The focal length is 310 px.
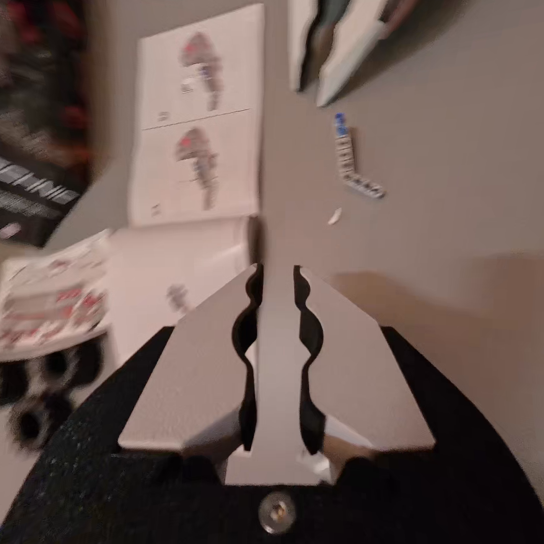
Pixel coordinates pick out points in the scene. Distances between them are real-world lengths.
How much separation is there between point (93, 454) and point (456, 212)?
241mm

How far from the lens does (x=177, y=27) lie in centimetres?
32.5

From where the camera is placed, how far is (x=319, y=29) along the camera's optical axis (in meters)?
0.273

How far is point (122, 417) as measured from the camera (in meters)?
0.067

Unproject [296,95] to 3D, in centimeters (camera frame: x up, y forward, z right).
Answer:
(14.4, 27.2, 2.1)

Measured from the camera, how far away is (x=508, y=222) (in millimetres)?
206

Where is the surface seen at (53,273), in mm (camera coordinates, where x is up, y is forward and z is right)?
(-5, 316, -218)

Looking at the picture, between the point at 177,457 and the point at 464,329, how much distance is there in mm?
207

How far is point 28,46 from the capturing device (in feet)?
0.954

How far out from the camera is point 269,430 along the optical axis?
0.229 m

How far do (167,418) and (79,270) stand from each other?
297 mm

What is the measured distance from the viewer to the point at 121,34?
1.139 feet

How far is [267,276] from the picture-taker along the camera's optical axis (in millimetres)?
253

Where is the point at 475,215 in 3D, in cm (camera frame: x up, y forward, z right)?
(3.7, 21.3, 14.1)

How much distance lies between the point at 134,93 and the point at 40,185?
0.127m

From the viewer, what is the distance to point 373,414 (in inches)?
2.61
